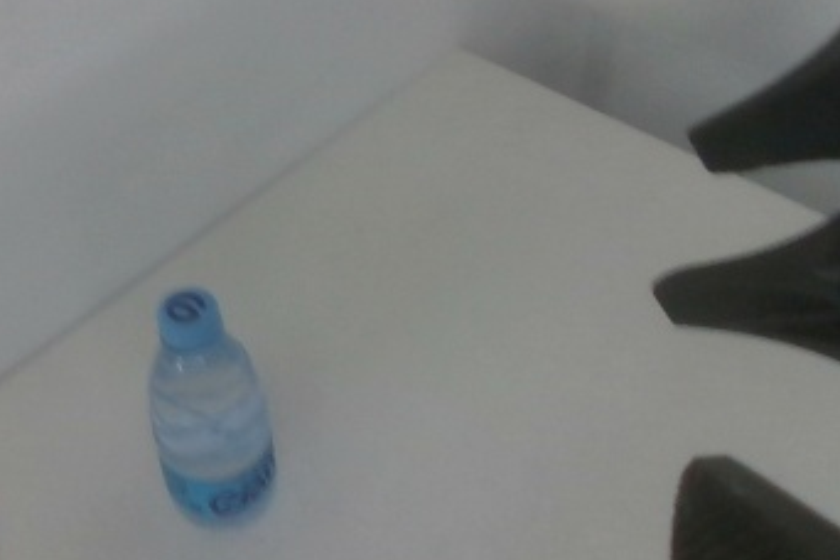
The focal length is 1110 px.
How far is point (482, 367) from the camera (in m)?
0.72
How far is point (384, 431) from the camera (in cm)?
69.3
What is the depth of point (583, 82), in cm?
109.0
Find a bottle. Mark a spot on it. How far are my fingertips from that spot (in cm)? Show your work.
Where the fingertips would meet: pixel (341, 538), depth ≈ 11.9 cm
Bottle: pixel (205, 391), depth ≈ 56.4 cm
Ahead = object depth - fingertip depth = 56.4 - 11.9 = 44.5 cm
Right of the fingertips ≈ -5.5 cm
Down from the fingertips ≈ 3.3 cm
Total distance = √(ahead² + right² + down²) = √(44.5² + (-5.5)² + 3.3²) = 45.0 cm
